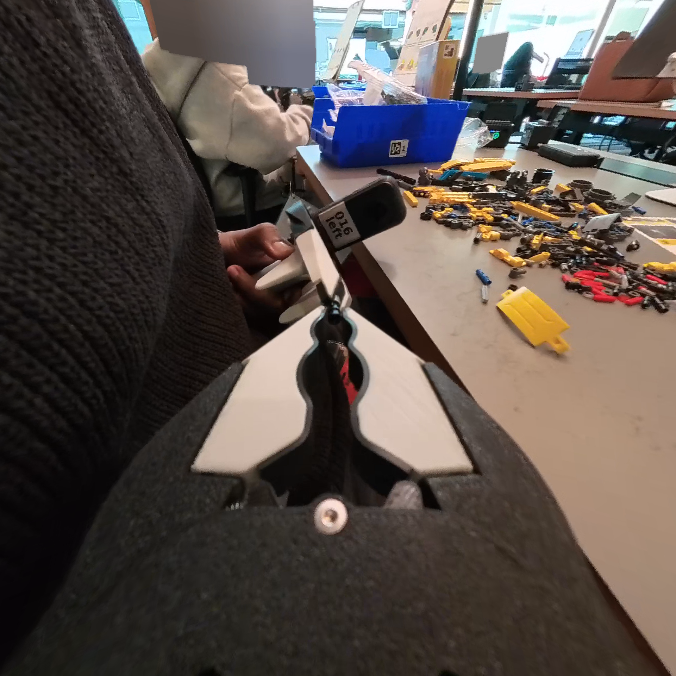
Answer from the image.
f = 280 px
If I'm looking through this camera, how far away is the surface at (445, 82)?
I'd say 85.0 centimeters.
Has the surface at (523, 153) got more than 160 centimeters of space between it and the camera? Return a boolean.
false
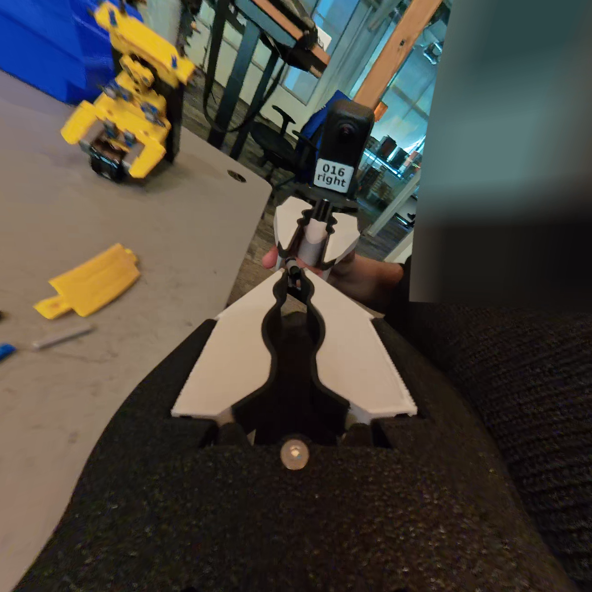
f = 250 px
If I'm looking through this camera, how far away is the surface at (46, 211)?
I'd say 17.9 centimeters.
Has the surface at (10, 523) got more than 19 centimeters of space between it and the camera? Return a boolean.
false
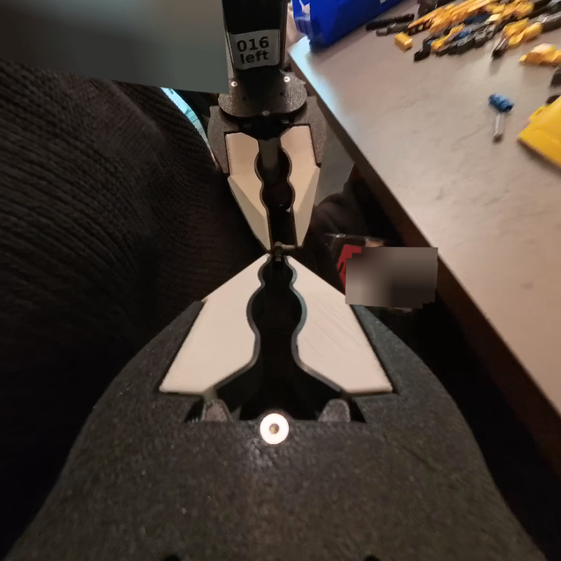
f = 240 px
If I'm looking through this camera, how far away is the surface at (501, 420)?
I'd say 13.1 centimeters.
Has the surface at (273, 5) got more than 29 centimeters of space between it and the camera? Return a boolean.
false
